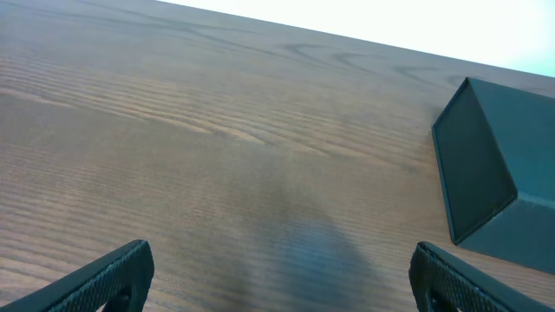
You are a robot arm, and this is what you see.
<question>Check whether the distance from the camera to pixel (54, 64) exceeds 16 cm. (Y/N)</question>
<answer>Y</answer>
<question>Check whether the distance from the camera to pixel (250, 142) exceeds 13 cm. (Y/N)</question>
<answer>Y</answer>
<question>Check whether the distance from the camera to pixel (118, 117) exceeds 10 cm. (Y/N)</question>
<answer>Y</answer>
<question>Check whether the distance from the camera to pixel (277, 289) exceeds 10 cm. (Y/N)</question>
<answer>Y</answer>
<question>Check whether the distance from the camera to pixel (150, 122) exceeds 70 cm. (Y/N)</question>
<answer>N</answer>
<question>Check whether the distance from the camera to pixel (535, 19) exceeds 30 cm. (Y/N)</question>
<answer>Y</answer>
